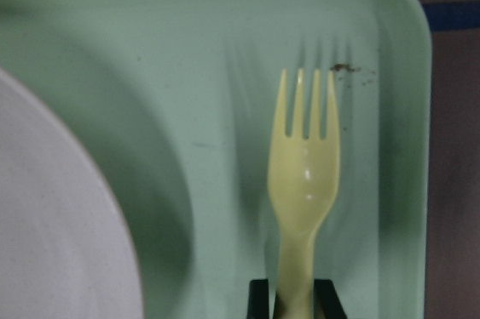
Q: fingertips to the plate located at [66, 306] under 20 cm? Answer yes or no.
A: yes
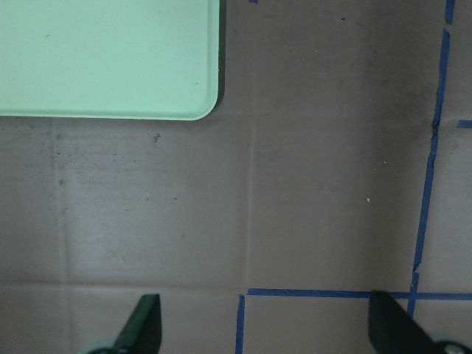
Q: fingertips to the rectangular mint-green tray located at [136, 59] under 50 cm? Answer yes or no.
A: yes
